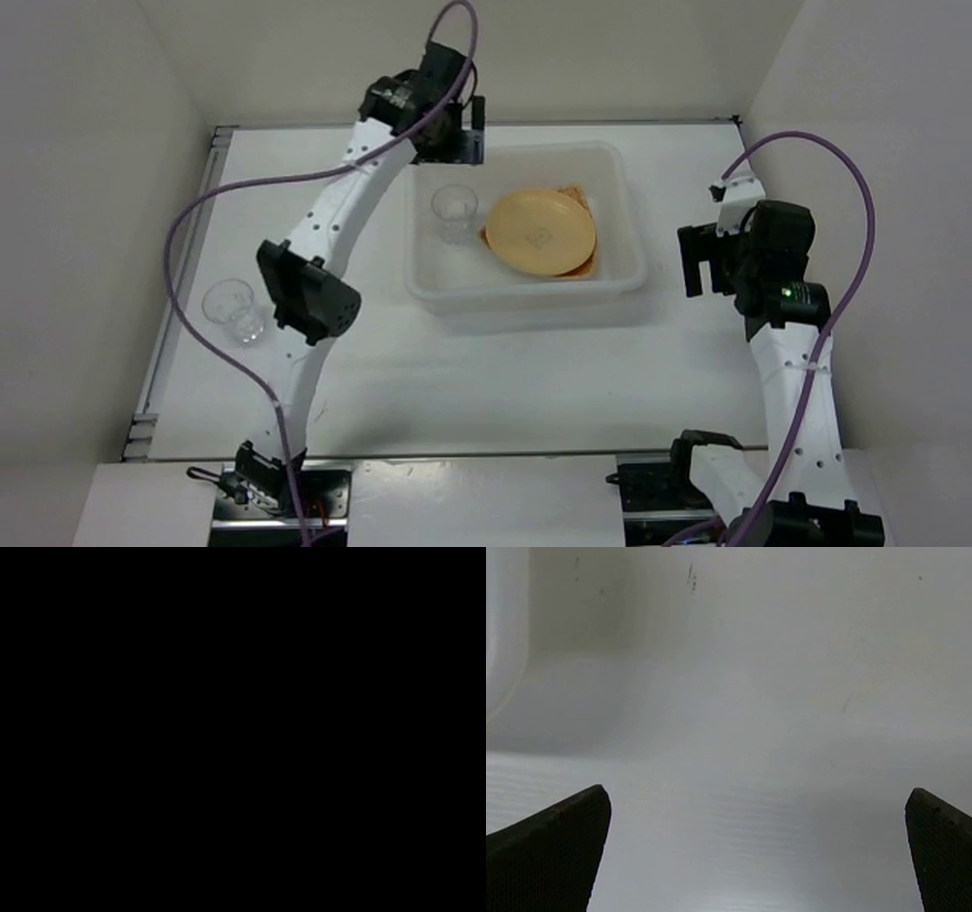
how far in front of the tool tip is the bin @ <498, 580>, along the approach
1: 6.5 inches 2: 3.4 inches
2: 3.4 inches
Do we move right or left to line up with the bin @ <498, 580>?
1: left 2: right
1: left
